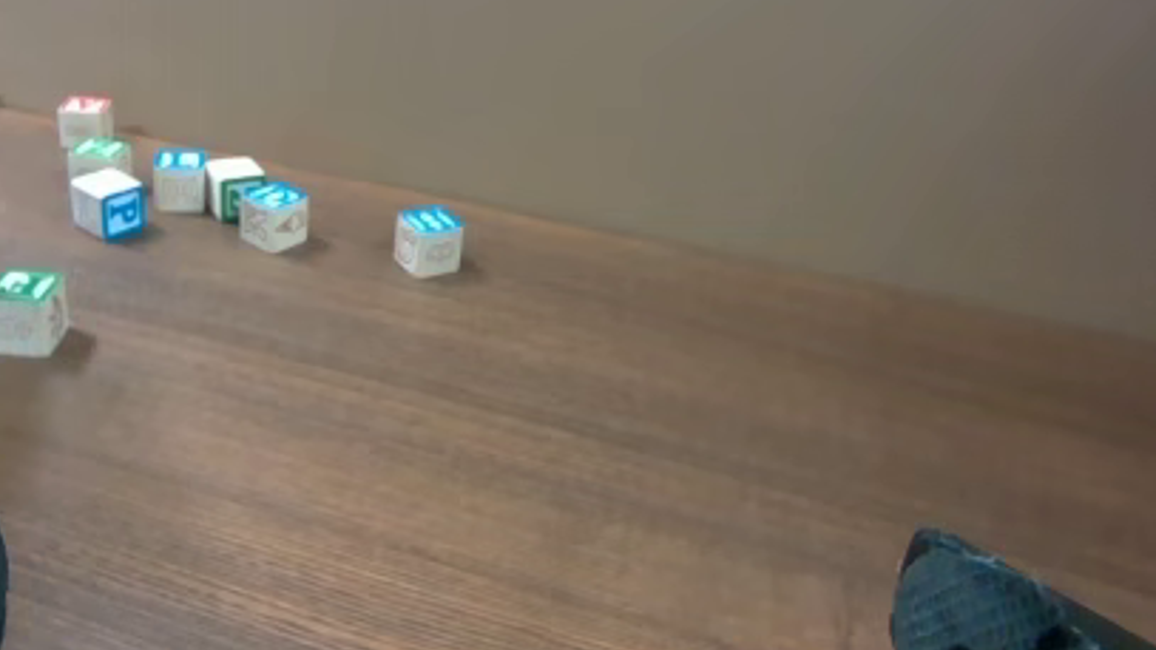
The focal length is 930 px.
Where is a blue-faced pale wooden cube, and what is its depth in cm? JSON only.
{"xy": [103, 194], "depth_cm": 53.9}
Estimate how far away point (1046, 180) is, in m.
0.555
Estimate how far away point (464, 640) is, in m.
0.315
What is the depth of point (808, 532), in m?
0.384
